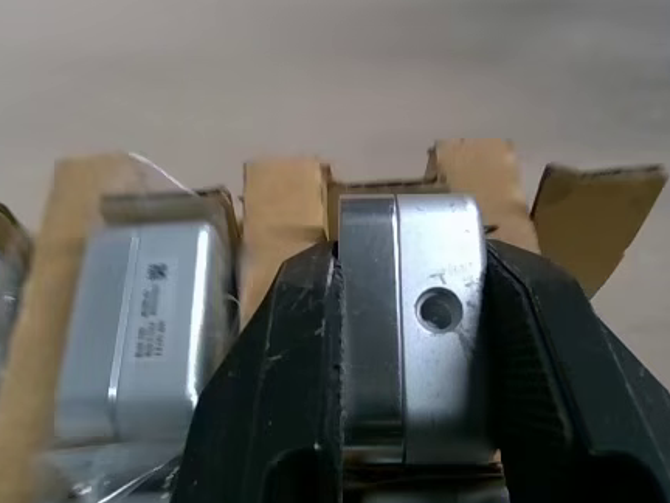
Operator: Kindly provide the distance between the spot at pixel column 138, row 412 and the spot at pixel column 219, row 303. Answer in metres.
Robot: About 0.023 metres, straight-line.
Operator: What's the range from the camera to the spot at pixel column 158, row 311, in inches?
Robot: Around 4.3 inches.
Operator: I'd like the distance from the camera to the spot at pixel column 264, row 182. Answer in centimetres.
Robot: I'd estimate 13.7 centimetres.
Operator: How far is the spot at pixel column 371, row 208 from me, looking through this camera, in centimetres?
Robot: 9.1 centimetres, roughly.
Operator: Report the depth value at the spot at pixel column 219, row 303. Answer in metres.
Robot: I'd estimate 0.114 metres.
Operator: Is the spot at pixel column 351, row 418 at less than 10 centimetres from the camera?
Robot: Yes
